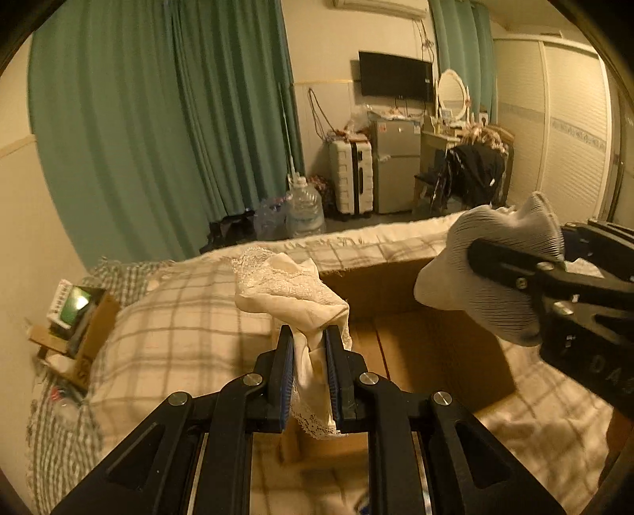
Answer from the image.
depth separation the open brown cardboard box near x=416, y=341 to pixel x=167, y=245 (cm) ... 92.4
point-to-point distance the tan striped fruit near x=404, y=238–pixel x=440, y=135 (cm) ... not visible
